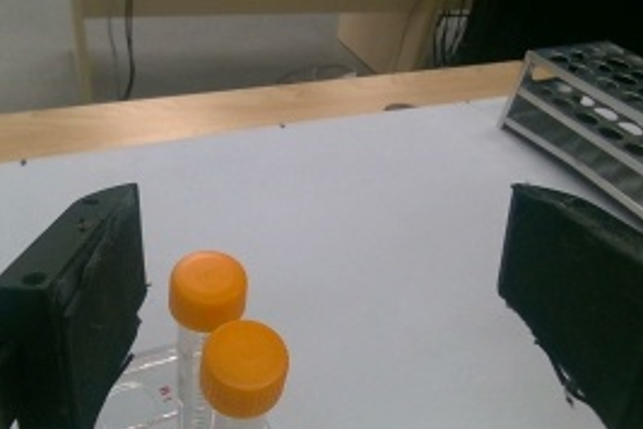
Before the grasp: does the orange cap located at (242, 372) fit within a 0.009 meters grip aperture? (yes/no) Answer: No
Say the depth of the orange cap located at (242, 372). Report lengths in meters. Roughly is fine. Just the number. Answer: 0.12
